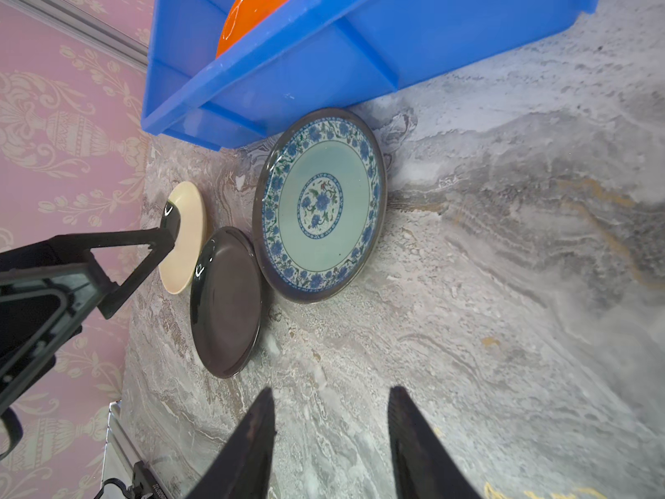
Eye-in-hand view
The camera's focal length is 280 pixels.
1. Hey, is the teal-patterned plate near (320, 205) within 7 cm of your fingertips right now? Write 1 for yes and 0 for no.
0
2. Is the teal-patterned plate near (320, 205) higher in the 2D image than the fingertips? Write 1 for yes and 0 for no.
1
